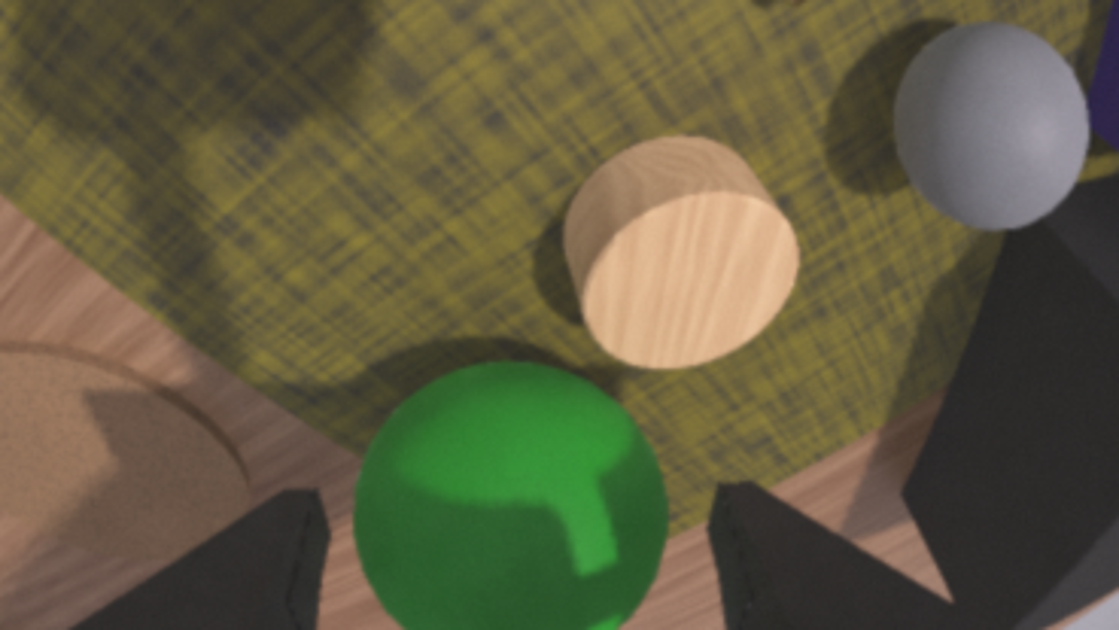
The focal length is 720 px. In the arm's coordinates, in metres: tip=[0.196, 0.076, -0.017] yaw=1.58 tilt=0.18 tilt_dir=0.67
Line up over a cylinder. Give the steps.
Cylinder: pixel (676, 254)
Spot straight below the gripper: (496, 361)
Error right in the image ≈ 0.031 m
Error up in the image ≈ 0.035 m
Image right, in the arm's axes = (cos(yaw), sin(yaw)) = (cos(1.58), sin(1.58)) = (-0.009, 1.000)
Image up, in the arm's axes = (-sin(yaw), cos(yaw)) = (-1.000, -0.009)
Move = error right * image right + error up * image up = 0.031 * (-0.009, 1.000) + 0.035 * (-1.000, -0.009) = (-0.035, 0.031) m
New position = tip + move = (0.196, 0.076) + (-0.035, 0.031) = (0.161, 0.107) m
Length of the move = sqrt((-0.035)^2 + 0.031^2) = 0.047 m
Lined up before moving (within 0.02 m)? 0.047 >= 0.02, so no
